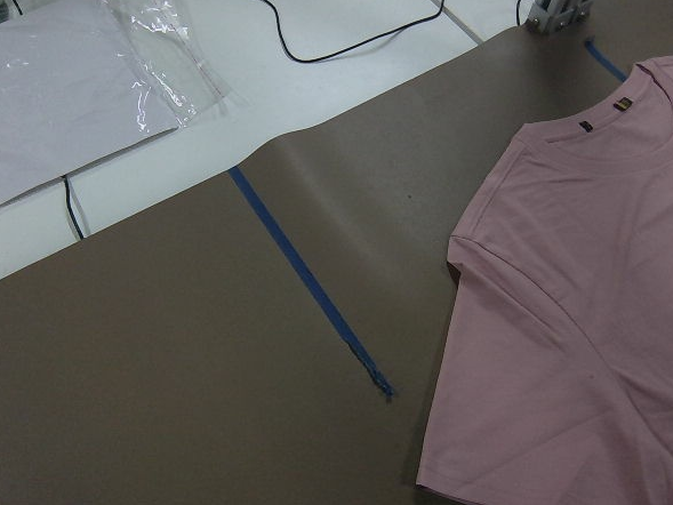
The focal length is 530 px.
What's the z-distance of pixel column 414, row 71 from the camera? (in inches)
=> 27.9 inches
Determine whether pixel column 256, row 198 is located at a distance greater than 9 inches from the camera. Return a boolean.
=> true
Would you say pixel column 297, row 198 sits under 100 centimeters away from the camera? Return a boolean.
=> true
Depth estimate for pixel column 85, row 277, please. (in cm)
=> 44.3 centimeters
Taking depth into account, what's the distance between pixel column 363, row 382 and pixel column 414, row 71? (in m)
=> 0.464 meters
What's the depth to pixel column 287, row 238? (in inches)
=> 18.2 inches
